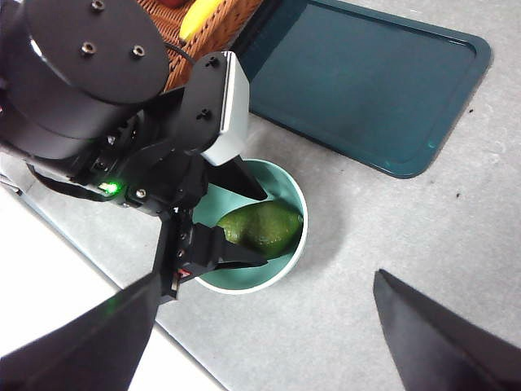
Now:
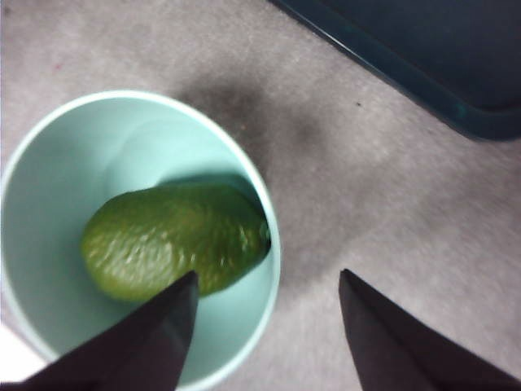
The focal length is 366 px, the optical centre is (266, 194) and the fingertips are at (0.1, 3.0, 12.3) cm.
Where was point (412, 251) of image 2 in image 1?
[379, 235]
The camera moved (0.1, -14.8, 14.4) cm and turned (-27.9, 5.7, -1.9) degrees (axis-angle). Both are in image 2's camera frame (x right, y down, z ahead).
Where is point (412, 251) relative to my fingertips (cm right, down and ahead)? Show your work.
Same point in image 1: (379, 235)
Lens distortion: small
With the camera's turn undone = (379, 235) rotated by (27.9, -5.7, 1.9) degrees = (347, 54)
Shift in y = 54 − 251 = -197 px
Pixels from centre = 54 − 194 = -140 px
Depth = (focal length × move down − pixels from centre × move ahead) ÷ shift = (366 × (-14.8) − (-140) × 14.4) ÷ (-197) = (-5416.8 − (-2016)) ÷ (-197) = -3400.8 ÷ (-197) = 17.3 cm
Right of the camera = (x − centre x) × depth ÷ focal length = (412 − 266) × 17.3 ÷ 366 = 6.9 cm
Down from the camera = (y − centre y) × depth ÷ focal length = (251 − 194) × 17.3 ÷ 366 = 2.7 cm
Offset = (right, down, depth) − fingertips = (6.9, 2.7, 17.3) − (0.1, 3.0, 12.3) = (6.8, -0.3, 5.0) cm
Is that point where the fingertips would close? no
